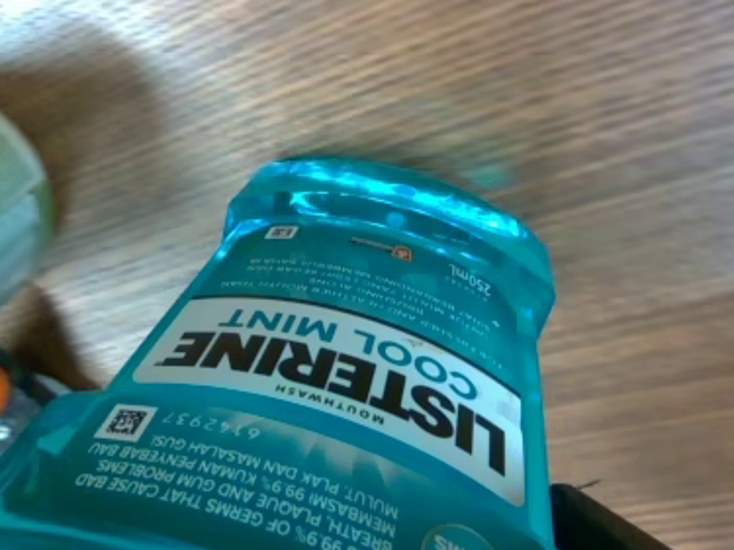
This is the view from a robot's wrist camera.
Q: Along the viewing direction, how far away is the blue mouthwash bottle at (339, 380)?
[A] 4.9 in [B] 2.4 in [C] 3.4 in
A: [C]
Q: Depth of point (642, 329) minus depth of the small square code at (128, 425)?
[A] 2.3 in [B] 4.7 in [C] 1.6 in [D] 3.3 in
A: [B]
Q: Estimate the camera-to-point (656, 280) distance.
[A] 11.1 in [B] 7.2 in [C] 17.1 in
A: [B]
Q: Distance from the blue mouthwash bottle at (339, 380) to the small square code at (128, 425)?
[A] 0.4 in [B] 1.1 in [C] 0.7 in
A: [B]
